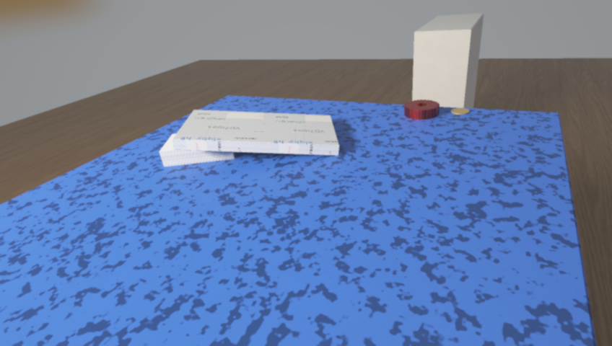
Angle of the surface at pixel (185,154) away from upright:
0°
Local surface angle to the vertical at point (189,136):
81°
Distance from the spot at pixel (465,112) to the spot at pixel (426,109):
61 mm
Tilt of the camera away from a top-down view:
62°
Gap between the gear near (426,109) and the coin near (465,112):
18 mm
